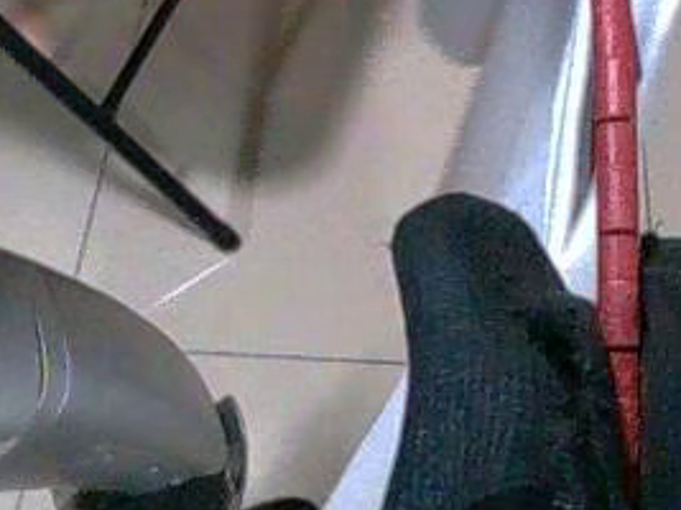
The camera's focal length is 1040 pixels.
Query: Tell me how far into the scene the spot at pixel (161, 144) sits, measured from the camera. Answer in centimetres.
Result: 112.7 centimetres
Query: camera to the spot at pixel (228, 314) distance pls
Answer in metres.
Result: 1.017 metres
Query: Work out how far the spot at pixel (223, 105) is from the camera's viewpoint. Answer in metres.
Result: 1.147 metres
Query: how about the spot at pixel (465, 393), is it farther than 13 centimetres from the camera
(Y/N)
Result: N
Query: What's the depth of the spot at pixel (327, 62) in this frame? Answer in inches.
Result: 45.9 inches
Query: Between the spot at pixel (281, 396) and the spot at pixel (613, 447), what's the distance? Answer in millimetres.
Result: 910 millimetres
